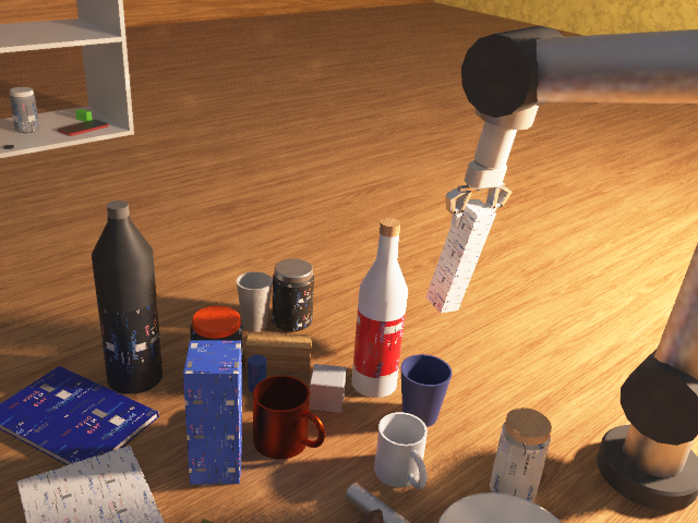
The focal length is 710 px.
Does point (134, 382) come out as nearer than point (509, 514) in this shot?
No

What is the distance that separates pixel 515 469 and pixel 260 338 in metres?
0.476

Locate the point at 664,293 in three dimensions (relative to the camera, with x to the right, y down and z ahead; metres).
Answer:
(0.682, 0.069, 1.523)

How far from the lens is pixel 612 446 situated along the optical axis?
3.414ft

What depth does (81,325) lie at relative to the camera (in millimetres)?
1283

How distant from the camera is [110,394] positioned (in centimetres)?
110.4

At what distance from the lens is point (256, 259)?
154.0 centimetres

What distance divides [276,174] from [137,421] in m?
1.044

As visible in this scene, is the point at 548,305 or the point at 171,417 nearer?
the point at 171,417

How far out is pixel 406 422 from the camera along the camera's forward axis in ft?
3.332

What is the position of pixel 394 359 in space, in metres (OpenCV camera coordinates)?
(0.073, 0.157, 1.132)

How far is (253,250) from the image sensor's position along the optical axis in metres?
1.578

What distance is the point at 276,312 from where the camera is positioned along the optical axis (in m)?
1.294

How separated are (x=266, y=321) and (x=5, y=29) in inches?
53.08

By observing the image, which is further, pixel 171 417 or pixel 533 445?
pixel 171 417

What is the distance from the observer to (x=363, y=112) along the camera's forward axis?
8.356 ft

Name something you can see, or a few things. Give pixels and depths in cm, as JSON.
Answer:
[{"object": "box", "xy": [214, 411], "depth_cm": 91.1}, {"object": "cup", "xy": [254, 300], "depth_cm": 125.8}, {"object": "book", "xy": [73, 416], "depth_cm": 105.6}]

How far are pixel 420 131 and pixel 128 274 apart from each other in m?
1.557
